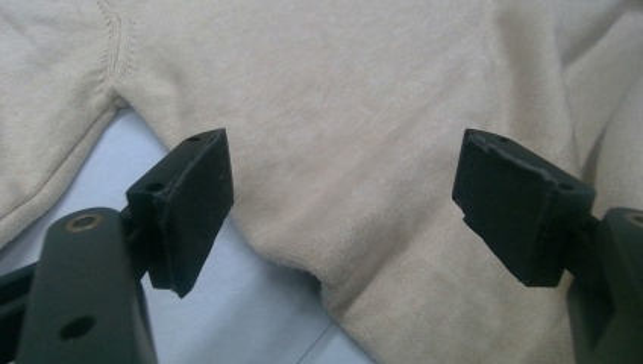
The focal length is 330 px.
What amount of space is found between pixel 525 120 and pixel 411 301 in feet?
0.385

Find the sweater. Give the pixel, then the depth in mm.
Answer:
(364, 137), 170 mm

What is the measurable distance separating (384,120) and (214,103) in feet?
0.306

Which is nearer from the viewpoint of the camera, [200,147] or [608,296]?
[608,296]

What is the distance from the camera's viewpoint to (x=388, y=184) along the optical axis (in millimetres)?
159

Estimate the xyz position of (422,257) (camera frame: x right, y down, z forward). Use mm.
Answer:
(43, 32, 141)

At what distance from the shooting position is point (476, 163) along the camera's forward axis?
100mm

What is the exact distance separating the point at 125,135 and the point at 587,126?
248 millimetres

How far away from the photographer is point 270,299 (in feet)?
0.446

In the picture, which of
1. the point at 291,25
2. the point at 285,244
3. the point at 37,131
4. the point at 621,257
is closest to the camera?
the point at 621,257

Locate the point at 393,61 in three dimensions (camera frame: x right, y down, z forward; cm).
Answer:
(4.3, -7.2, 19.6)

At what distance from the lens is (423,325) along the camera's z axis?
0.427 ft

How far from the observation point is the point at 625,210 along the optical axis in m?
0.074

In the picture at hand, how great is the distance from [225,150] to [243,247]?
0.183ft

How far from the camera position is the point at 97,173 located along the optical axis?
159 mm

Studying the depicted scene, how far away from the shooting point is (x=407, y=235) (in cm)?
14.6

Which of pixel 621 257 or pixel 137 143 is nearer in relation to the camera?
pixel 621 257

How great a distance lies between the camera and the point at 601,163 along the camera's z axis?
16.2 cm
